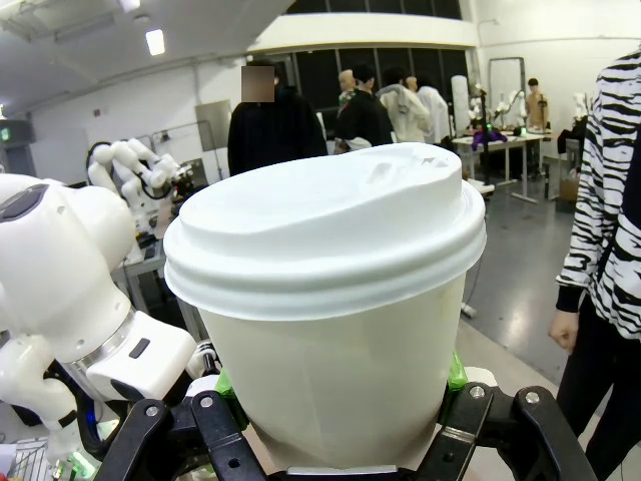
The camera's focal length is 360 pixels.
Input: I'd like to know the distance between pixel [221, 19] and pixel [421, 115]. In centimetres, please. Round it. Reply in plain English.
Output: Approximately 250 cm.
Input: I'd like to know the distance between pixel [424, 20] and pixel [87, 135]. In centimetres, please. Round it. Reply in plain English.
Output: Approximately 689 cm.
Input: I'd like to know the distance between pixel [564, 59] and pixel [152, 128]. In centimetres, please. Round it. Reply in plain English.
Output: Approximately 733 cm.
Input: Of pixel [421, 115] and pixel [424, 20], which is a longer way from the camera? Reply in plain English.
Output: The farther one is pixel [424, 20].
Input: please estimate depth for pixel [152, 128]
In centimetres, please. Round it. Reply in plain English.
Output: Roughly 560 cm from the viewpoint.
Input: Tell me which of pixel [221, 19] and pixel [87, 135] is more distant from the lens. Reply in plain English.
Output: It would be pixel [87, 135].
